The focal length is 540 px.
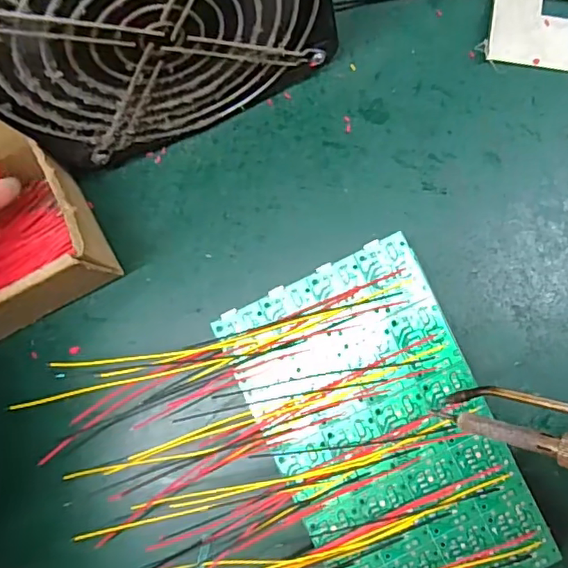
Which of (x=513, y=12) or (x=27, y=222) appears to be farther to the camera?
(x=27, y=222)

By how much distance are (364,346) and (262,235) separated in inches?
3.50

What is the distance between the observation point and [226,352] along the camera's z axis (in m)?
0.271

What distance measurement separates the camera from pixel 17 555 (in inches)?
12.19

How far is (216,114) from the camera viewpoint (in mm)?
309

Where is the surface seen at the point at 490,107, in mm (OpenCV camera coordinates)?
(118, -98, 290)

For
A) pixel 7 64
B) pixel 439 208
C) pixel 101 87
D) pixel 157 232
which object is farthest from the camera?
pixel 157 232

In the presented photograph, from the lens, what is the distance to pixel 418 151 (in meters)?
0.295

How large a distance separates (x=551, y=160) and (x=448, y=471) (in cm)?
17.9

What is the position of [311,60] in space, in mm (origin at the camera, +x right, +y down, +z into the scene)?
(19, -117, 298)

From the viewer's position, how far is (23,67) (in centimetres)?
23.6

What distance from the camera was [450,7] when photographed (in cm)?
30.3

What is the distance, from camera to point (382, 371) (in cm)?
25.5

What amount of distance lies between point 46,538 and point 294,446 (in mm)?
146

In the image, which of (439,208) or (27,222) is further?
(27,222)

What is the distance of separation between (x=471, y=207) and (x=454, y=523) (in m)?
0.165

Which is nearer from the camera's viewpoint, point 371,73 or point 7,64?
point 7,64

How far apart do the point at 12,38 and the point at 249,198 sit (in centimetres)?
12.3

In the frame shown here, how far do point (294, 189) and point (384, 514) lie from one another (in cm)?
17.7

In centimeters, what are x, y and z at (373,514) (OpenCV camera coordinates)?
(4.5, 11.1, 24.5)

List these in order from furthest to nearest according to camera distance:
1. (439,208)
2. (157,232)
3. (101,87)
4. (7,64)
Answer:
(157,232) > (439,208) > (101,87) > (7,64)

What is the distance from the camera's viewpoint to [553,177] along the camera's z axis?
0.911ft

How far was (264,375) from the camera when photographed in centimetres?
26.6
